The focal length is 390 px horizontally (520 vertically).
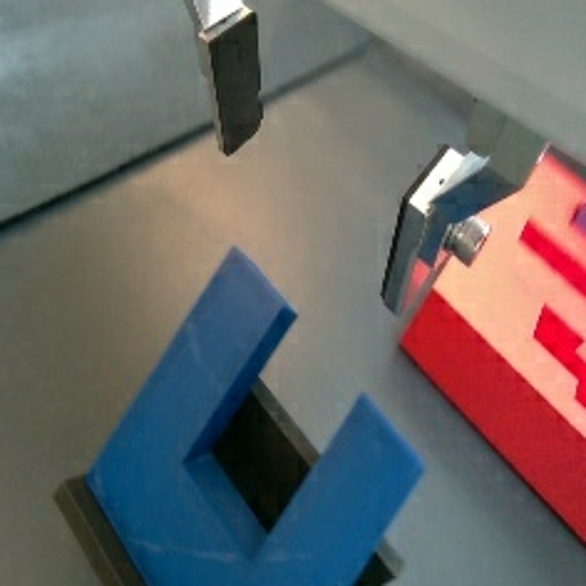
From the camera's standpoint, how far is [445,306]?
9.72 inches

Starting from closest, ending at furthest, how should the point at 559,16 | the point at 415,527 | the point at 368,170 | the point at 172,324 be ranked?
the point at 559,16, the point at 415,527, the point at 172,324, the point at 368,170

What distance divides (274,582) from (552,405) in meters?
0.181

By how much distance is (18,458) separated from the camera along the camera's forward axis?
19.1 centimetres

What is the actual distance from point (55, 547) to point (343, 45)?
0.476 m

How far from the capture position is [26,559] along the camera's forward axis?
0.173m

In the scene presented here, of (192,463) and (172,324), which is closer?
(192,463)

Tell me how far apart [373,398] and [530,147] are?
7.82 inches

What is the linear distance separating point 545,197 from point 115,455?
1.204 feet

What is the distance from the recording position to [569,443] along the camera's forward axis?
0.746 ft

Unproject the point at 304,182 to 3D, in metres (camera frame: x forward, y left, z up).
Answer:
(0.350, -0.010, 0.075)

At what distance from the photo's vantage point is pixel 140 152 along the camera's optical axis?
0.303 m

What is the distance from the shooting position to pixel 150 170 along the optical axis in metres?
0.307

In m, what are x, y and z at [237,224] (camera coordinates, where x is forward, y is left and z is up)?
(0.304, 0.044, 0.040)

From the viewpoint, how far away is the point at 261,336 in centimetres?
15.7

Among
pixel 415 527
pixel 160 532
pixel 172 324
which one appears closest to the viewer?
pixel 160 532

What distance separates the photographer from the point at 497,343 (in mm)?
238

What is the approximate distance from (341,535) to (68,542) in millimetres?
130

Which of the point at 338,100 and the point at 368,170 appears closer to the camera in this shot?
the point at 368,170

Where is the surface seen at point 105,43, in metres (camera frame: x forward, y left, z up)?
(0.284, 0.140, 0.140)

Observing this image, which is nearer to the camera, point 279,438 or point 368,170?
point 279,438

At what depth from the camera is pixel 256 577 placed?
0.146 metres

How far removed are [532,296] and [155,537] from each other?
259 mm
